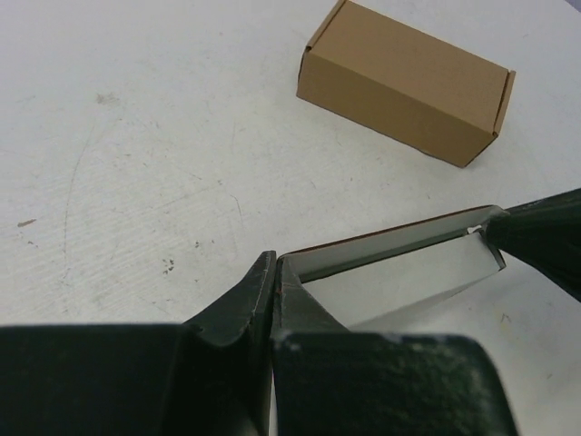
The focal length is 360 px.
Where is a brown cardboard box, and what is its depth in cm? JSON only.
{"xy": [394, 79], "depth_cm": 30.7}
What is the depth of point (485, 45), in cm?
42.8
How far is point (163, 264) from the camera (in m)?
0.26
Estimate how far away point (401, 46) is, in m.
0.33
